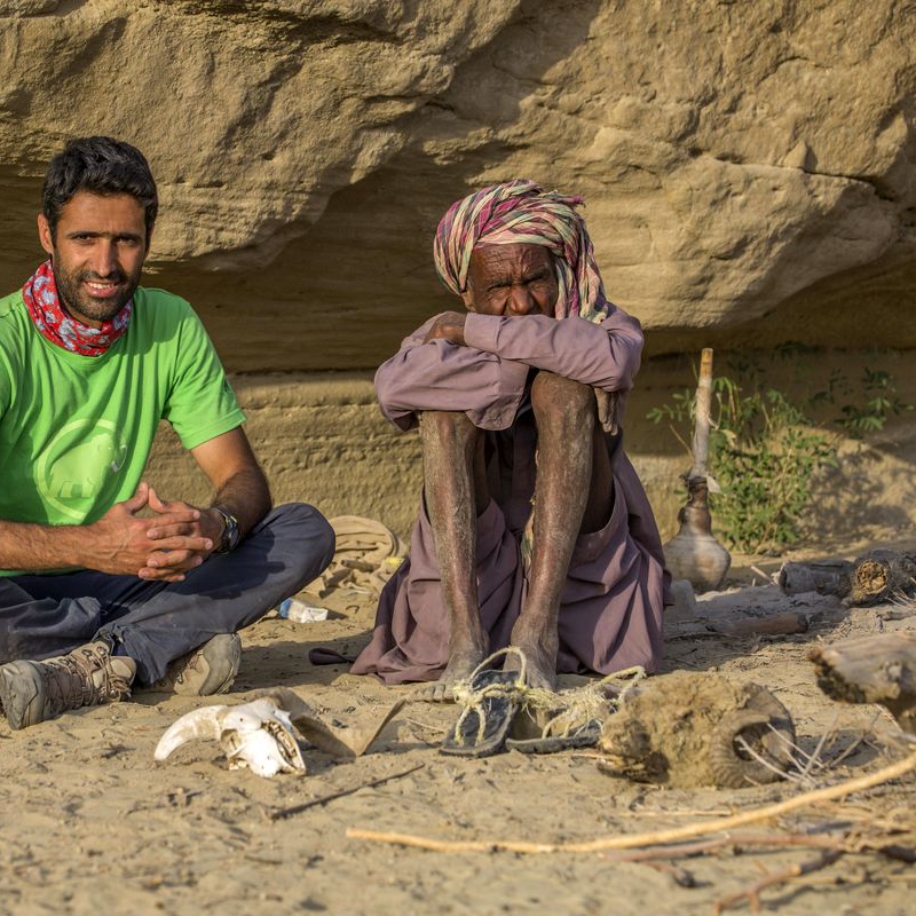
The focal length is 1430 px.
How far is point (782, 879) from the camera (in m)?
2.045
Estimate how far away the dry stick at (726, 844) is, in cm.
216.8
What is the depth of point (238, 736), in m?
2.752
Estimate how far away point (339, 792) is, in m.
2.523
